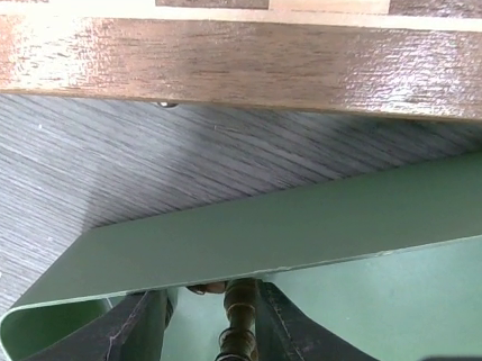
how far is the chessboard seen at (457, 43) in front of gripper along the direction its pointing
~2.8 cm.
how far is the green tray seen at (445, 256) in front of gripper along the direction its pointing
~1.9 cm.
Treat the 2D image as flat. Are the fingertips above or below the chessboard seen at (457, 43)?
Below.
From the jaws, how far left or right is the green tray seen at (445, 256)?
Right 9.0 cm.
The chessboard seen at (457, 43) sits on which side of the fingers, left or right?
Right.
